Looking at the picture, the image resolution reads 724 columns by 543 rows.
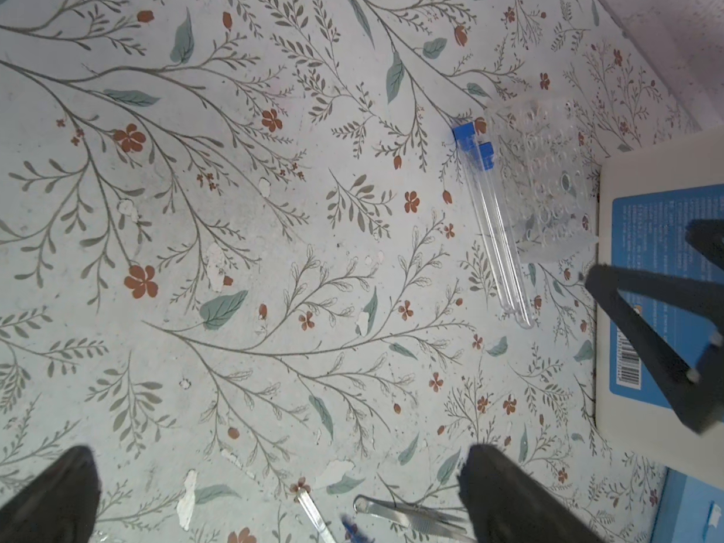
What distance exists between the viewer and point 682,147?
41.3cm

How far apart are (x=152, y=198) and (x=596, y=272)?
10.02 inches

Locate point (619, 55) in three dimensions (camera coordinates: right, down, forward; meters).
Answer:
(0.289, -0.236, 0.505)

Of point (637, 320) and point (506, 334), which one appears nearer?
point (637, 320)

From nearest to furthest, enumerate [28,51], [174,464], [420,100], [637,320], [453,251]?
[28,51]
[174,464]
[637,320]
[420,100]
[453,251]

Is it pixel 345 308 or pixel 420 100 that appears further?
pixel 420 100

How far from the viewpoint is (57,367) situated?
180 millimetres

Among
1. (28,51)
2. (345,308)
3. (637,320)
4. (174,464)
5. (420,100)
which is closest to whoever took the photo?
(28,51)

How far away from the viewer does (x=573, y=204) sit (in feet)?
1.475

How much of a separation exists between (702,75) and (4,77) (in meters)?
0.776

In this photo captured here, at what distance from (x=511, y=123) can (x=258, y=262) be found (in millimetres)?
277

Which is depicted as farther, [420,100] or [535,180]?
[535,180]

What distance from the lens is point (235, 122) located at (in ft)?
0.766

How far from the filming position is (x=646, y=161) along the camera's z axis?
0.435m

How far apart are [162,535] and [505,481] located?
0.703 feet

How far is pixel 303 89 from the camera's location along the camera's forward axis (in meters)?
0.262

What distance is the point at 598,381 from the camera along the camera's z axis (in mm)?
463

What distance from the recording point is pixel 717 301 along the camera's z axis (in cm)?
19.9

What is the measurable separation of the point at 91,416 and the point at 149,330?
50 mm

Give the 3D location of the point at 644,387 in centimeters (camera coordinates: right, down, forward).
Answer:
(25.2, 9.7, 42.8)

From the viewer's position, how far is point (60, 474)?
7.2cm

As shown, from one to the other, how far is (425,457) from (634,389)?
0.750 ft

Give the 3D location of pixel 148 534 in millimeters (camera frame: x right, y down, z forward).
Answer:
(-119, 137, 210)
